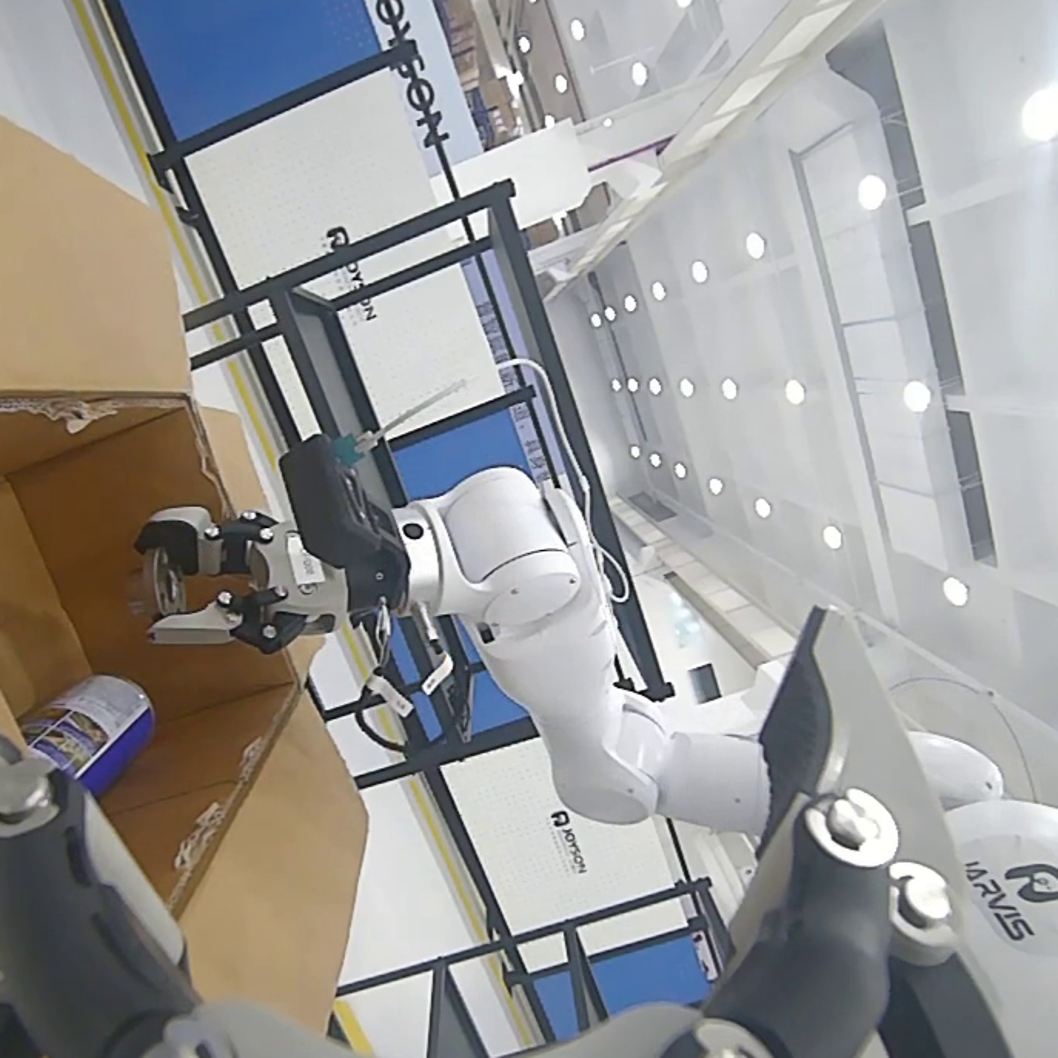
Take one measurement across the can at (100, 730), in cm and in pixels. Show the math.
Actual span ≈ 6.1 cm
Edges: (56, 696), (134, 756)
Span in the image = √((134 - 56)² + (756 - 696)²) = 98 px
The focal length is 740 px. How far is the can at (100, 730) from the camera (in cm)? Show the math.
Distance from the camera = focal length × actual span / span in the image = 740 × 6.1 / 98 = 46.1 cm
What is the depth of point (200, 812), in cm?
39.6
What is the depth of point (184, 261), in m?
2.987
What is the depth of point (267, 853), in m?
0.400
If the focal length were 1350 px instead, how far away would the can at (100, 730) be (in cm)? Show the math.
Distance from the camera = focal length × actual span / span in the image = 1350 × 6.1 / 98 = 84.0 cm
